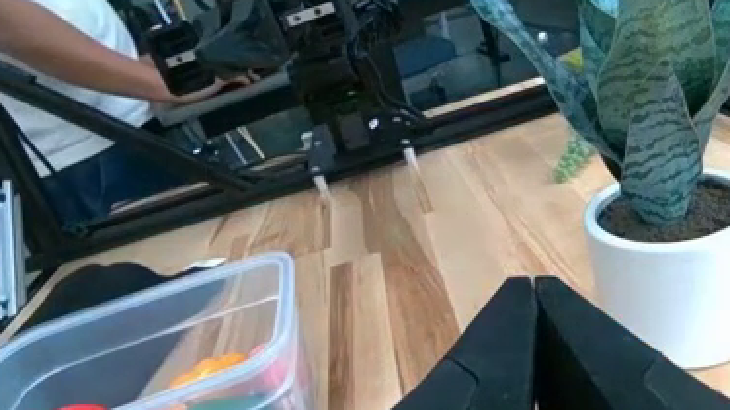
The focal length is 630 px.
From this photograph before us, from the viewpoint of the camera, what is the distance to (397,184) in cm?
70.0

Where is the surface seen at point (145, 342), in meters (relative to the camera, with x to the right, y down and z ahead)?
(-0.130, 0.083, 0.413)

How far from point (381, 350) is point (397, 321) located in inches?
1.25

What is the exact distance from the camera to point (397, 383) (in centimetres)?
38.5

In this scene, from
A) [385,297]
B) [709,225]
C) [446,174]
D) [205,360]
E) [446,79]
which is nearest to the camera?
[709,225]

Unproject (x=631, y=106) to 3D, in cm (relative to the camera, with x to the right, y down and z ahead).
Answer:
(12.3, -4.5, 27.5)

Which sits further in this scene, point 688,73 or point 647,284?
point 647,284

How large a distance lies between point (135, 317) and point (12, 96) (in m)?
0.44

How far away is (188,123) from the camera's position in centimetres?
117.9

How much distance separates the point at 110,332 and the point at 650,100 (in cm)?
33.4

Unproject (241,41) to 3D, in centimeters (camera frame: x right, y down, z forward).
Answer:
(-9.6, -13.0, 52.8)

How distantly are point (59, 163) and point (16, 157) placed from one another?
7.6 cm

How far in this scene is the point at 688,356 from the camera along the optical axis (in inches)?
12.04

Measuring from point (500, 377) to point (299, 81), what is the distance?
67.2 cm

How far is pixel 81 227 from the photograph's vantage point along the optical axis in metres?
0.82

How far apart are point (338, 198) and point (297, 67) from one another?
148mm

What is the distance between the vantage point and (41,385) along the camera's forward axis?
15.91 inches

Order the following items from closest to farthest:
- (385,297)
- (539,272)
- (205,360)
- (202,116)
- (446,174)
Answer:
(205,360)
(539,272)
(385,297)
(446,174)
(202,116)

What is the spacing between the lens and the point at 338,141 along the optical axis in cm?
77.0

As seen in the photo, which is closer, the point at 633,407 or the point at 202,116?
the point at 633,407

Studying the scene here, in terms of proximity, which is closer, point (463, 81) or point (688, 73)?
point (688, 73)

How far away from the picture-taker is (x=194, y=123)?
1.18 metres

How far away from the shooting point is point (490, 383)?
0.07 m
